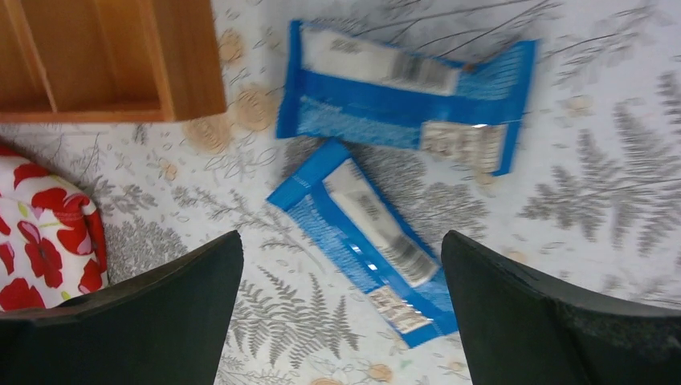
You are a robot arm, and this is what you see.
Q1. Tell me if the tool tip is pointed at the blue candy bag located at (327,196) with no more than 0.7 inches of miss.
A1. Nope.

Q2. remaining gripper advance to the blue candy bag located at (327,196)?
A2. It's 0.051 metres.

